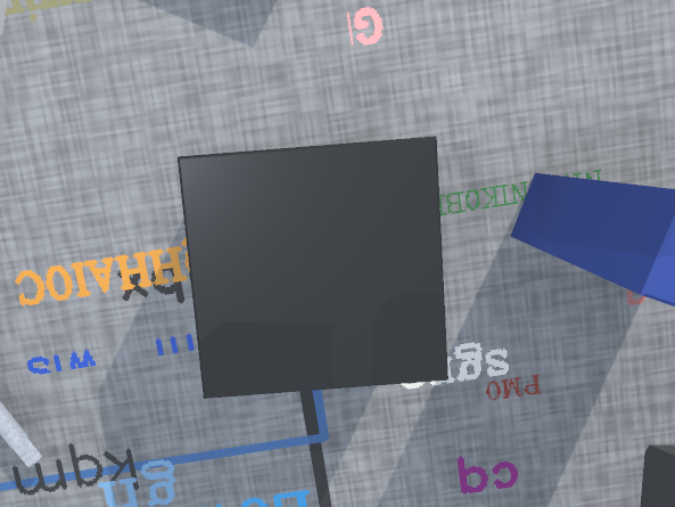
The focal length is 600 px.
additional distance pixel column 71, row 260 beyond pixel column 411, row 356: 6.0 cm
est. distance pixel column 106, row 84 to the box at column 315, row 267: 11.9 cm
pixel column 537, row 371 → pixel column 277, row 189 length: 14.6 cm
the box at column 315, row 267 z-depth: 16.9 cm
depth reading for pixel column 115, row 384: 24.4 cm
